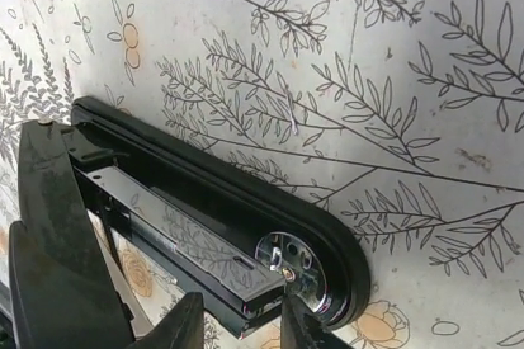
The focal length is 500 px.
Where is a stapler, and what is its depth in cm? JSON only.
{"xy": [204, 218], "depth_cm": 17.8}
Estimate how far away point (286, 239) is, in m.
0.152
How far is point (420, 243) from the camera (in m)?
0.131
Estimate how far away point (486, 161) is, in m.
0.111
